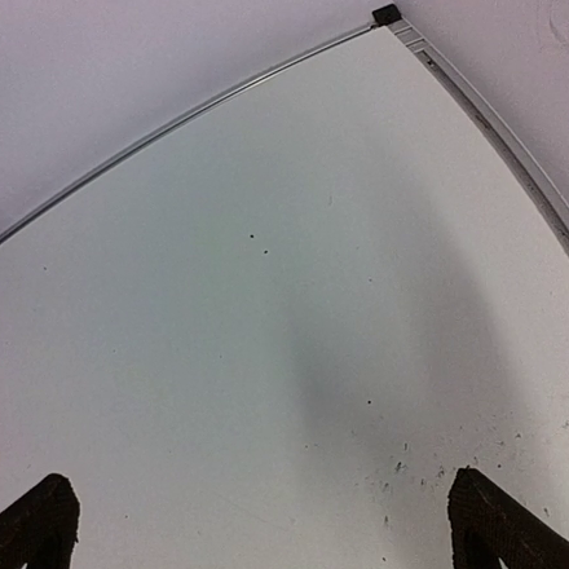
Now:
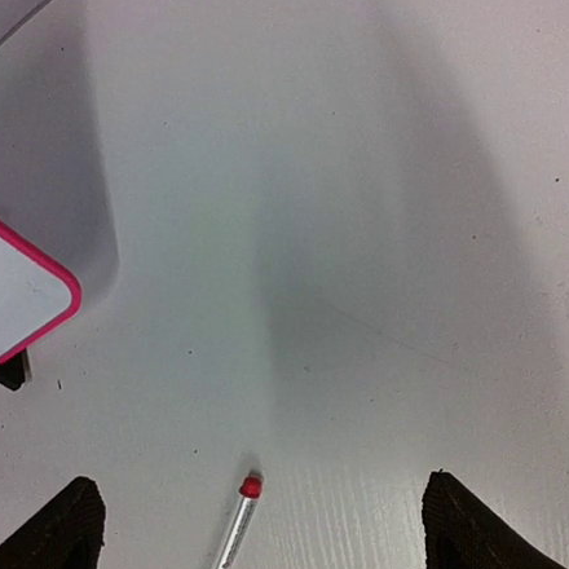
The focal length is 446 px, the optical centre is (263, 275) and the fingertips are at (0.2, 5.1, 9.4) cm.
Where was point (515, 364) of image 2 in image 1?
[334, 532]
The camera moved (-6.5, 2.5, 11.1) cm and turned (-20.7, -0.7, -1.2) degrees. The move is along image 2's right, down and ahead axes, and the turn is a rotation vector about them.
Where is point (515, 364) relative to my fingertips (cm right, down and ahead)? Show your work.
Match in image 1: (334, 532)
Lens distortion: too large to triangulate
Depth by eye ≈ 17.0 cm
Right of the camera ≈ 10.9 cm
Down from the camera ≈ 3.8 cm
From the fingertips = (right, down, depth) - fingertips = (10.9, 3.8, 17.0) - (0.2, 5.1, 9.4) = (10.7, -1.3, 7.6) cm
Between the fingers? no
